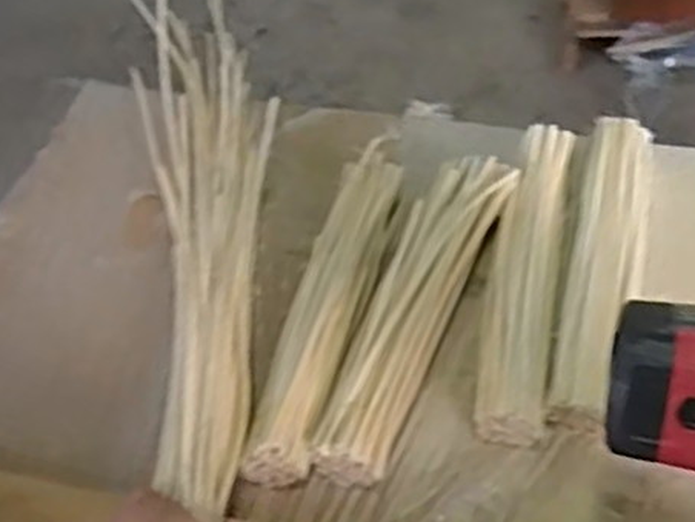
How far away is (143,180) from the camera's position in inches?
43.17

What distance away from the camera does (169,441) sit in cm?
79.6

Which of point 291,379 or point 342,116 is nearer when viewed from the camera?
point 291,379

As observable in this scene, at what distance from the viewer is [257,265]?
1.017 meters

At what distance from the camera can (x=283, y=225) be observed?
1059 millimetres

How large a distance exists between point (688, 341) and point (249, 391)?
419 millimetres

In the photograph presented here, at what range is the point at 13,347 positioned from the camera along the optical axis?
95.9 centimetres

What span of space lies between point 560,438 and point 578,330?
101mm

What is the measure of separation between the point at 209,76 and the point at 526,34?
1.323 metres

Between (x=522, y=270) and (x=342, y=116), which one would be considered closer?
(x=522, y=270)

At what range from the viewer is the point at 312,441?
32.07 inches

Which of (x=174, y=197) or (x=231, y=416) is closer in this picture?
(x=231, y=416)

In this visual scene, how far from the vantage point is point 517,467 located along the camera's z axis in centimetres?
83.4

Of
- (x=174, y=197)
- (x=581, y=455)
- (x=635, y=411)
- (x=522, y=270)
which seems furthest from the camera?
(x=174, y=197)

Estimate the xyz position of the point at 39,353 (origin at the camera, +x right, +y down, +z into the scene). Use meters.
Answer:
(-0.304, 0.091, 0.954)

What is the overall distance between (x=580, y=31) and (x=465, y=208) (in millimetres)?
1519

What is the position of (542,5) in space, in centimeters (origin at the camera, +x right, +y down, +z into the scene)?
(50.8, -66.6, 251.8)

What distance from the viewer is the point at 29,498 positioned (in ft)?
2.769

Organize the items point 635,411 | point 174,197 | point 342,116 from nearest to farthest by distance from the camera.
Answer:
point 635,411, point 174,197, point 342,116

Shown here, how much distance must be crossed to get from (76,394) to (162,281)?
0.503ft

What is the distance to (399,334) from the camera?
0.876 metres

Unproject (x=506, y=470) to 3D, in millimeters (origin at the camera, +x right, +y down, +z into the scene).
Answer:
(138, 182, 833)

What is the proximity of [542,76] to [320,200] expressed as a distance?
56.01 inches
